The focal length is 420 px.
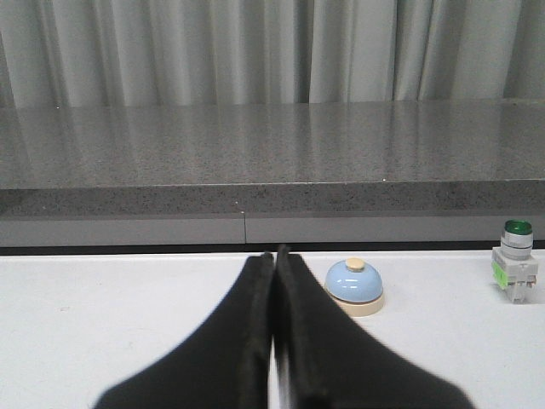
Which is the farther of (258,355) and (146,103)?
(146,103)

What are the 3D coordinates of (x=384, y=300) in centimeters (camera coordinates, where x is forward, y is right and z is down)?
(44.4, 11.8, 12.2)

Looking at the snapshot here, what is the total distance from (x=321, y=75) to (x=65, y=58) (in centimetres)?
64.4

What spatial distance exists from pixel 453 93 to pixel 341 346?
3.923 ft

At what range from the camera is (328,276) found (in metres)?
0.44

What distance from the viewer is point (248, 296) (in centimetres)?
9.2

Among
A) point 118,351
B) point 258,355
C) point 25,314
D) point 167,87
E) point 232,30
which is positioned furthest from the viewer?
point 167,87

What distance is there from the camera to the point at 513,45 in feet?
3.46

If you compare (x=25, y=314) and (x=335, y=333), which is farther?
(x=25, y=314)

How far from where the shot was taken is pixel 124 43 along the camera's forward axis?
1.04 meters

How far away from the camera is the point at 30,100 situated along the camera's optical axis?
109.3 centimetres

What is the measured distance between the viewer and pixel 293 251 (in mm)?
562

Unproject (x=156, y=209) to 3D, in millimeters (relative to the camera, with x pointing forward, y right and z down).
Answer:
(527, -147, 30)

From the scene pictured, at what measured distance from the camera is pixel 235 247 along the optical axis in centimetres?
56.0

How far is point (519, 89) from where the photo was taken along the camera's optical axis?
1134mm

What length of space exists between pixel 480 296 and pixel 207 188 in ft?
1.08

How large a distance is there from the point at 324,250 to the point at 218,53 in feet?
2.32

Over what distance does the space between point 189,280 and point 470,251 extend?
1.153ft

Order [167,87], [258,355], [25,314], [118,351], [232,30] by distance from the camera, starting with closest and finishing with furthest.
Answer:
[258,355] → [118,351] → [25,314] → [232,30] → [167,87]

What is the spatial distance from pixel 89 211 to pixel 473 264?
477 millimetres

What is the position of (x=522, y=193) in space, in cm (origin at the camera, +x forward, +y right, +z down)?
(50.0, 29.6, 1.0)

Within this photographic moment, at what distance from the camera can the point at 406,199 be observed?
51.0 centimetres

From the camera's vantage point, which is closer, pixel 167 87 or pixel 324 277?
pixel 324 277
